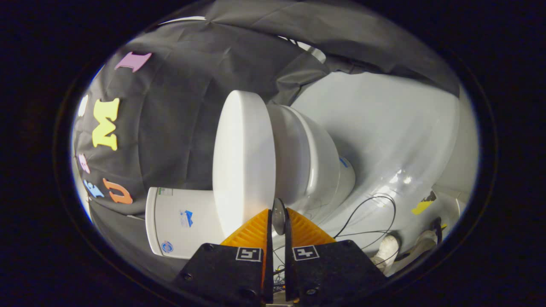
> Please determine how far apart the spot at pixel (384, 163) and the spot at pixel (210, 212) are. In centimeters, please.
68 cm.
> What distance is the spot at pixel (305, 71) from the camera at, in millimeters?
670 mm.
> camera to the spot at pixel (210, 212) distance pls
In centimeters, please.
45 cm.
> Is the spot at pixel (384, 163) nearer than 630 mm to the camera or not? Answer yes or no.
Yes.
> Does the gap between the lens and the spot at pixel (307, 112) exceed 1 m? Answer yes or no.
No.
